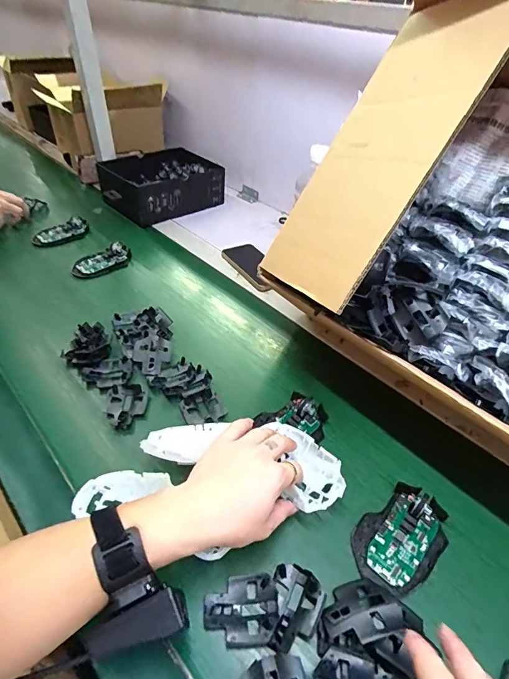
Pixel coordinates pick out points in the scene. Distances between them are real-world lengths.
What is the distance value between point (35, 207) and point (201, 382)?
636mm

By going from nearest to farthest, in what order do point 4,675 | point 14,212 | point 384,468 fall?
point 4,675 → point 384,468 → point 14,212

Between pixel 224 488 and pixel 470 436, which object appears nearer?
pixel 224 488

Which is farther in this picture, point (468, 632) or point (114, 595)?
point (468, 632)

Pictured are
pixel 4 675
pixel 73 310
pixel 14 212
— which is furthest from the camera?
pixel 14 212

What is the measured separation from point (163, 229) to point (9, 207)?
30.4cm

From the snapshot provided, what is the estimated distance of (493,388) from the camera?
0.38 meters

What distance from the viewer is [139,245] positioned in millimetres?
809

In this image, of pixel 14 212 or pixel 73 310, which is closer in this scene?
pixel 73 310

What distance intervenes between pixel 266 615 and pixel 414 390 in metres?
0.34

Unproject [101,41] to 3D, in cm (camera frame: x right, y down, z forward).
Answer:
(-33.0, -64.3, 85.1)

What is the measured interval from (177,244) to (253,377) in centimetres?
42.6

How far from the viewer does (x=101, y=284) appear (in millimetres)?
720

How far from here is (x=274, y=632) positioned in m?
0.34

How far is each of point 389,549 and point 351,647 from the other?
0.09 meters

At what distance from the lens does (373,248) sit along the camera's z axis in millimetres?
370

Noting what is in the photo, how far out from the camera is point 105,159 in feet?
2.97

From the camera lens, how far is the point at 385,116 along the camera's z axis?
41.9 centimetres

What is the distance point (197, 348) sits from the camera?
0.58m

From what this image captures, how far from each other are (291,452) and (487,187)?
1.298 feet

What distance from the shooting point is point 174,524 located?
0.32 m

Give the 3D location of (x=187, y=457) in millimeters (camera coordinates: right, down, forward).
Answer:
(-71, 125, 417)

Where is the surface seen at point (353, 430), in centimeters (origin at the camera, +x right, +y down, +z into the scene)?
(13.0, 12.0, 51.7)
